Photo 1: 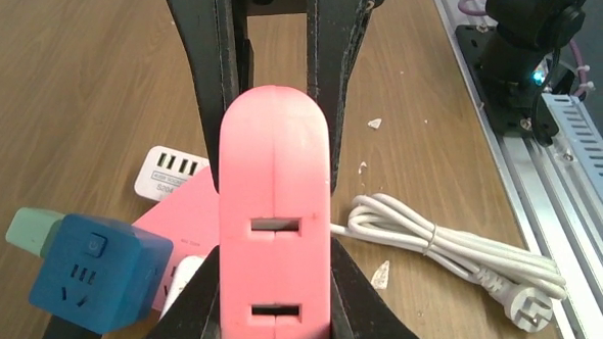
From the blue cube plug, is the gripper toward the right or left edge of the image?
right

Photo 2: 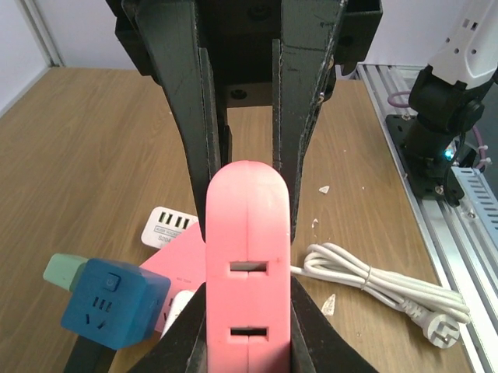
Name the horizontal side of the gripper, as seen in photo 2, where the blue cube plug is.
left

